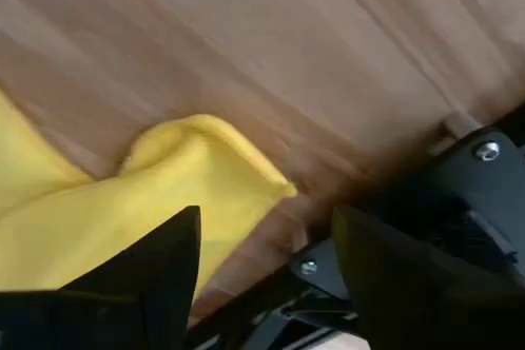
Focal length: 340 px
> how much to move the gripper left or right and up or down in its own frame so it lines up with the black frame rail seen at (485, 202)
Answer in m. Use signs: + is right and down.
[0.110, 0.021]
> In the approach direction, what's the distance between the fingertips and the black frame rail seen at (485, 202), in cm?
5.3
